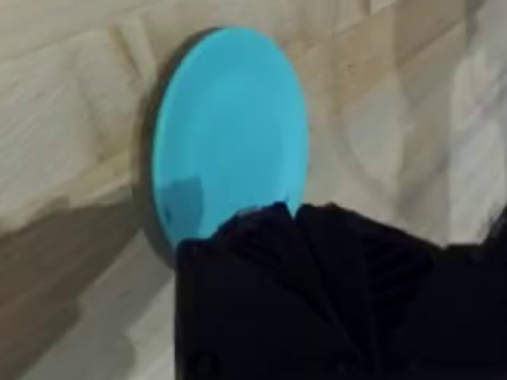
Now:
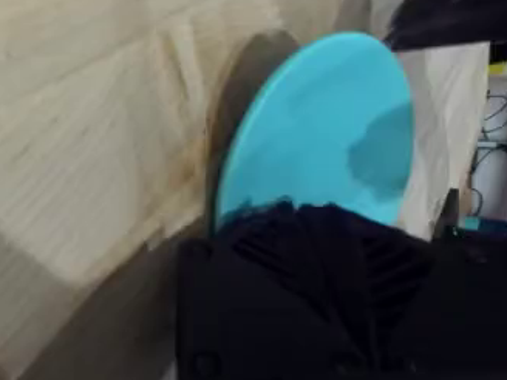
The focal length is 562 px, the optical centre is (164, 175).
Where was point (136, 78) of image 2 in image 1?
[87, 58]
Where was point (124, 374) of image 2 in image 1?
[80, 278]
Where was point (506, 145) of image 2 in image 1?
out of view
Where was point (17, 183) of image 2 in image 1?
out of view
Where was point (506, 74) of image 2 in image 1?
out of view
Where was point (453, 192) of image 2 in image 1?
out of view
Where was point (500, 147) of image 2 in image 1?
out of view
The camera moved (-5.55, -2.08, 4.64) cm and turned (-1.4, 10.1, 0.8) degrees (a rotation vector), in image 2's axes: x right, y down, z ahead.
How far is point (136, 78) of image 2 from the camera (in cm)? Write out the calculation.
In image 1: (87, 58)
Lens distortion: small
With the camera's turn undone = (87, 58) rotated by (1.4, -10.1, -0.8) degrees = (-20, 40)
Disparity in x = -20 - 136 = -156 px
Pixels from centre = -20 - 164 = -184 px
Depth = (focal length * move right - pixels from centre * move ahead) / disparity = (562 * (-5.55) - (-184) * 4.64) / (-156) = (-3119.1 - (-853.76)) / (-156) = -2265.34 / (-156) = 14.5 cm
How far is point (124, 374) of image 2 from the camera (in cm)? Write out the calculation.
In image 1: (80, 278)
Lens distortion: small
With the camera's turn undone = (80, 278) rotated by (1.4, -10.1, -0.8) degrees = (-23, 270)
Disparity in x = -23 - 124 = -147 px
Pixels from centre = -23 - 164 = -187 px
Depth = (focal length * move right - pixels from centre * move ahead) / disparity = (562 * (-5.55) - (-187) * 4.64) / (-147) = (-3119.1 - (-867.68)) / (-147) = -2251.42 / (-147) = 15.3 cm
